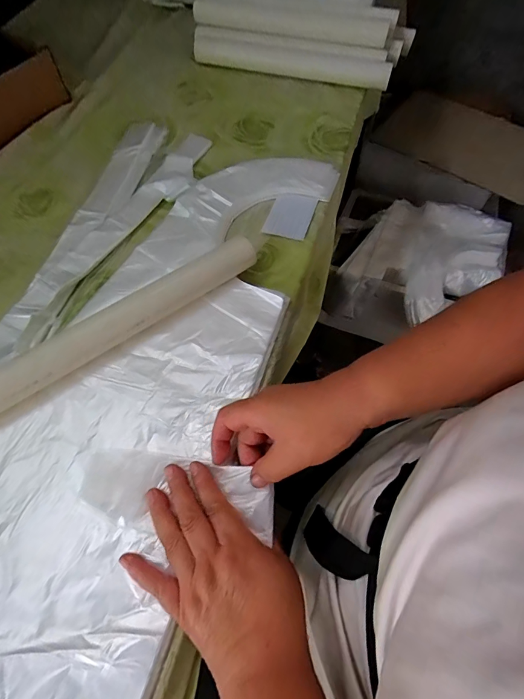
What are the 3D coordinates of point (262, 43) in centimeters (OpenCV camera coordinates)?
(0.1, -53.3, 62.8)

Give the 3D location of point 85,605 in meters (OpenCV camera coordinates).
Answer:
(-0.143, 0.207, 0.292)

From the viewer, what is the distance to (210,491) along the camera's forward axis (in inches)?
12.29

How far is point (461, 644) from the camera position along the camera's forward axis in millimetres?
170

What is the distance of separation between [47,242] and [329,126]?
1.544 ft

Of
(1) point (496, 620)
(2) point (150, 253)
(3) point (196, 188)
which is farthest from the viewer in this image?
(3) point (196, 188)

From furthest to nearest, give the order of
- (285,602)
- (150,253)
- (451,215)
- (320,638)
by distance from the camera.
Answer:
(451,215) → (150,253) → (320,638) → (285,602)

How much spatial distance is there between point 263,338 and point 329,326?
0.806m

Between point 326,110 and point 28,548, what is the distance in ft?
2.353

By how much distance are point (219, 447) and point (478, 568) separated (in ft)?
0.673

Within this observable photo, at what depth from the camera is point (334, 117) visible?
0.601 metres

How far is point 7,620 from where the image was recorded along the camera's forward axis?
0.934 feet

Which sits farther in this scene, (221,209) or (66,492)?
(221,209)

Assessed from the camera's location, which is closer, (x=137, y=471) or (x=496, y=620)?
(x=496, y=620)

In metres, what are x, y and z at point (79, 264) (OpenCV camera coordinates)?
(-0.230, -0.107, 0.455)

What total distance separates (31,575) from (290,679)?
0.223 meters

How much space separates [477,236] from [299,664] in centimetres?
101.5

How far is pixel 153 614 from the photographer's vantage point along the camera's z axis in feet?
0.946

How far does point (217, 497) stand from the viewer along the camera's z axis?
310mm

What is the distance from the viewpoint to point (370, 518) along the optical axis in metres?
0.308

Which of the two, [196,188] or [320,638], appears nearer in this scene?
[320,638]

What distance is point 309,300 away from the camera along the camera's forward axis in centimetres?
60.3

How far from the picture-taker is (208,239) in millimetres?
471
